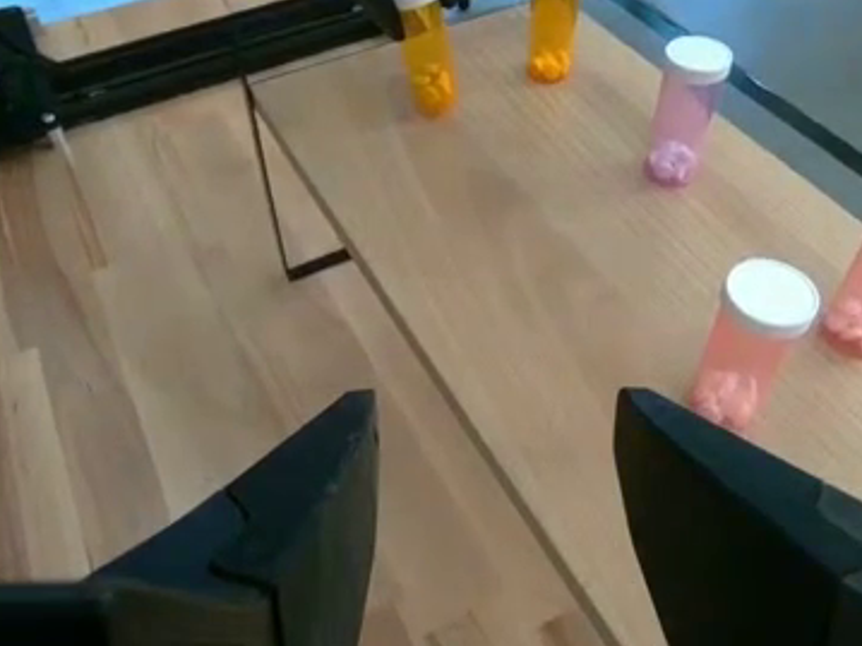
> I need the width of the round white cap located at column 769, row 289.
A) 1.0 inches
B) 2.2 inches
A)
